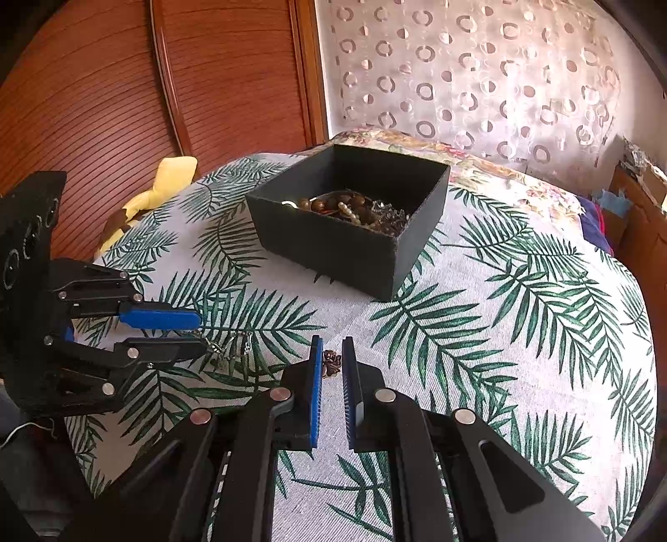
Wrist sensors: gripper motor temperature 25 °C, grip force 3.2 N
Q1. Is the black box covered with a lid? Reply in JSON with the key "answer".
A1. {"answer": "no"}

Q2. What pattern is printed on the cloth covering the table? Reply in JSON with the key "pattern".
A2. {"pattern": "green palm-like leaves"}

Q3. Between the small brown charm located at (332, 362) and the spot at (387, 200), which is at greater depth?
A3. the spot at (387, 200)

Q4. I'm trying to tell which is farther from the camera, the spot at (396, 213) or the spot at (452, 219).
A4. the spot at (452, 219)

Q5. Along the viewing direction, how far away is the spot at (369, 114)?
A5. 181.0 cm

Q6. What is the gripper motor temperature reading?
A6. 25 °C

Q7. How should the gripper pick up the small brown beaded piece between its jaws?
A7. Pinch it gently and lift slowly

